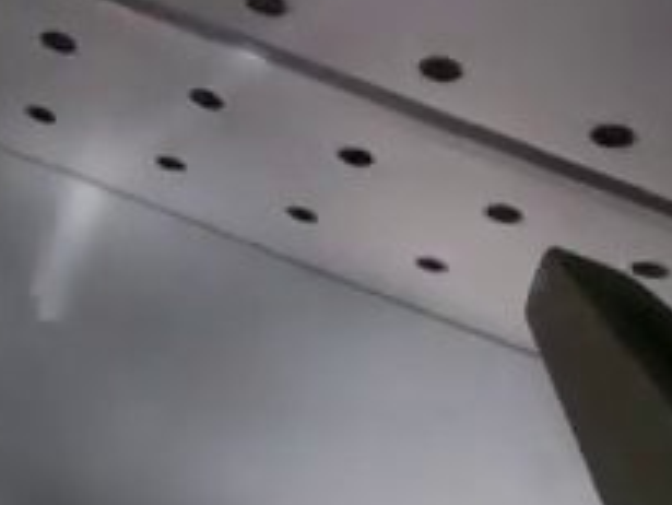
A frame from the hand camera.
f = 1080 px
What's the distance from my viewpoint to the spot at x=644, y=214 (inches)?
7

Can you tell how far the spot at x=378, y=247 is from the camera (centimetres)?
20

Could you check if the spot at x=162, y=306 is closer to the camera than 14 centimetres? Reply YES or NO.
NO

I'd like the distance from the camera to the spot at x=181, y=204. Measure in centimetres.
21

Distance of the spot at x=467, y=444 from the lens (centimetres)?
22

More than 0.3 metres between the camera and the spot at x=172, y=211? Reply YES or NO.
NO

